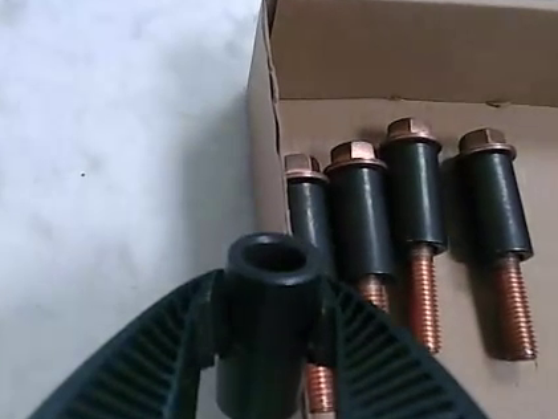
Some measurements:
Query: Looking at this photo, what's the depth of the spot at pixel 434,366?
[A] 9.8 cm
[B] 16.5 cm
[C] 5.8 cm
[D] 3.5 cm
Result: A
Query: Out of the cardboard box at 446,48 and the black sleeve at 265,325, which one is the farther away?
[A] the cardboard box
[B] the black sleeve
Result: A
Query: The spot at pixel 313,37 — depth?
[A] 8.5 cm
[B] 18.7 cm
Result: B
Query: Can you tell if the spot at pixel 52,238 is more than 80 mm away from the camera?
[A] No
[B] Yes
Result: B
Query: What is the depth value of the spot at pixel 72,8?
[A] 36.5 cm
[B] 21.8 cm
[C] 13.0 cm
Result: B
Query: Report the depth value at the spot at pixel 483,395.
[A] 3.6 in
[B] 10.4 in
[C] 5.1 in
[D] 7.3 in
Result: D
